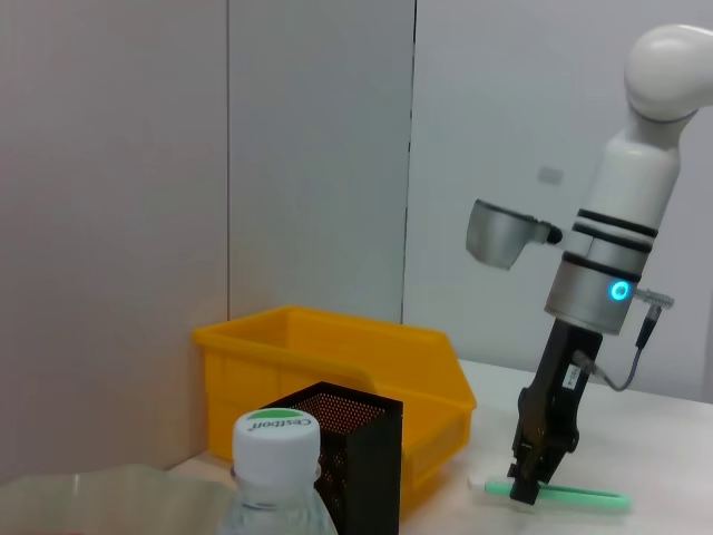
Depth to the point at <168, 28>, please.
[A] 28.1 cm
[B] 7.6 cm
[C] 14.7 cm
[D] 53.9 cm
[D] 53.9 cm

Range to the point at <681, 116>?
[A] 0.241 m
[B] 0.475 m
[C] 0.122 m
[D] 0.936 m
[B] 0.475 m

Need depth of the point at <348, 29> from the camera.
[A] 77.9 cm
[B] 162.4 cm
[A] 77.9 cm

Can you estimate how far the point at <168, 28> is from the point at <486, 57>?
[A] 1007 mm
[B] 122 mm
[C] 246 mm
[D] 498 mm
[D] 498 mm

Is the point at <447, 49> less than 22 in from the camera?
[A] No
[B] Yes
[A] No

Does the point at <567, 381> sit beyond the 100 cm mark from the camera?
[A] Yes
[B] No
[B] No

